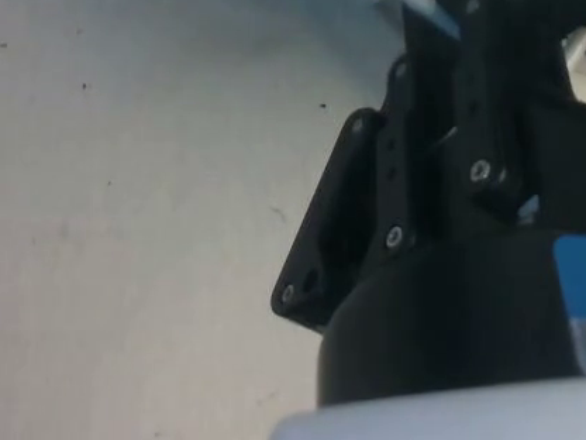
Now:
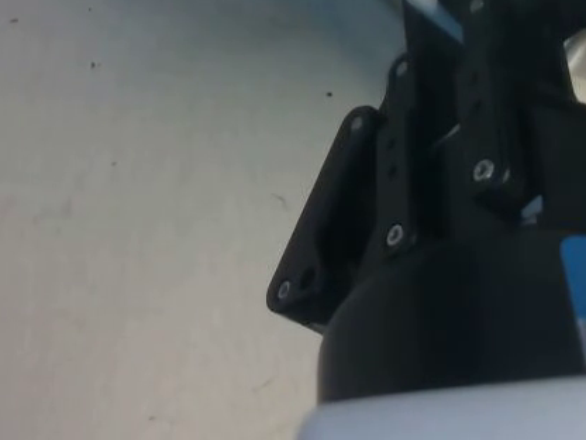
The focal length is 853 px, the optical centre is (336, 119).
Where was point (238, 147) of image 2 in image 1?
[234, 162]
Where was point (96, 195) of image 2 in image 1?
[93, 216]
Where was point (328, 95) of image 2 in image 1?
[322, 106]
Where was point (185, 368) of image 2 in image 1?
[189, 385]
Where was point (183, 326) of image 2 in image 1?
[186, 343]
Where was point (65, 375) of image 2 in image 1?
[69, 396]
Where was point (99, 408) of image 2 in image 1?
[104, 427]
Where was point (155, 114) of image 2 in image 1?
[149, 133]
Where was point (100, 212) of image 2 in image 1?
[98, 232]
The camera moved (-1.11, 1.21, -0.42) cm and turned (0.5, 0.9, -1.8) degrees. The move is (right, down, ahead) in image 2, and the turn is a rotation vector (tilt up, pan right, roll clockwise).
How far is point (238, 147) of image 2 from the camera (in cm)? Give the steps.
Same point in image 1: (234, 162)
Lens distortion: small
Without the rotation = (234, 162) rotated by (-0.5, -0.9, 1.8) degrees = (219, 166)
Parallax in x = 219 − 238 = -19 px
Pixels from centre = 219 − 336 = -117 px
Depth = (focal length × move right − pixels from centre × move ahead) / parallax = (853 × (-1.11) − (-117) × (-0.42)) / (-19) = (-946.83 − 49.14) / (-19) = -995.97 / (-19) = 52.4 cm
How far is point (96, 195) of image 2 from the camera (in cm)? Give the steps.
Same point in image 1: (93, 216)
Lens distortion: small
Without the rotation = (93, 216) rotated by (-0.5, -0.9, 1.8) degrees = (75, 216)
Parallax in x = 75 − 96 = -21 px
Pixels from centre = 75 − 336 = -261 px
Depth = (focal length × move right − pixels from centre × move ahead) / parallax = (853 × (-1.11) − (-261) × (-0.42)) / (-21) = (-946.83 − 109.62) / (-21) = -1056.45 / (-21) = 50.3 cm
